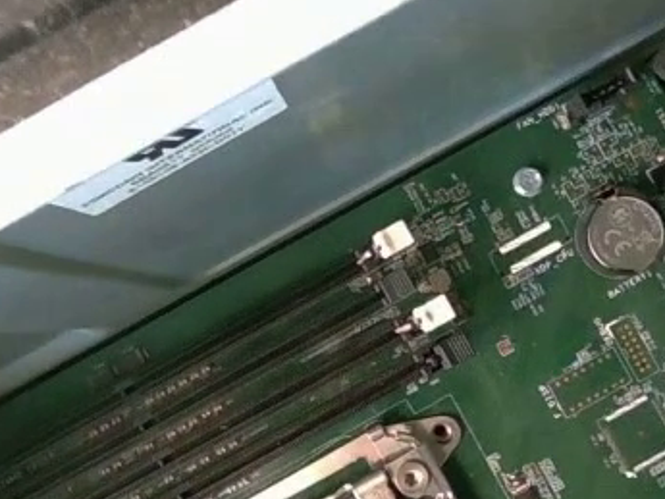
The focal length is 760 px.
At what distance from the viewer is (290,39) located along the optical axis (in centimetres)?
5.5

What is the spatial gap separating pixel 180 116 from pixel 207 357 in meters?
0.15

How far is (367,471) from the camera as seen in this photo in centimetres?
19.4

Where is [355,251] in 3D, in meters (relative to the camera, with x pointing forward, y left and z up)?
(0.198, -0.006, -0.001)

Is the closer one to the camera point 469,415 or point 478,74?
point 478,74

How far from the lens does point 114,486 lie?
0.649 ft

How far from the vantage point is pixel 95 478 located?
0.20 meters

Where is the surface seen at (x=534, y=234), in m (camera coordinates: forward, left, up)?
(0.200, -0.054, 0.004)

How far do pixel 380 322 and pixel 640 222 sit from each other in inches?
2.83

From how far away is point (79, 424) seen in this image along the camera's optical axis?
0.20 m

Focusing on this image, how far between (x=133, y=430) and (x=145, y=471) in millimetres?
11

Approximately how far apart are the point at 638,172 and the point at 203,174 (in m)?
0.13

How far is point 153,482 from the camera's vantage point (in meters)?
0.20

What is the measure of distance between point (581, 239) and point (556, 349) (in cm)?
3.0

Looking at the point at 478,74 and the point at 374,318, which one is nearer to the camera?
the point at 478,74

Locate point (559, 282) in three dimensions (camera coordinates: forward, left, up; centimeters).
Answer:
(19.9, -6.0, -0.9)

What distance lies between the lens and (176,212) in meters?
0.13

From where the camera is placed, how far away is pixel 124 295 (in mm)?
164

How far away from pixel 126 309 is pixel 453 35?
0.343ft

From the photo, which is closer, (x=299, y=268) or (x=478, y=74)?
(x=478, y=74)

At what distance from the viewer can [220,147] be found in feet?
0.34
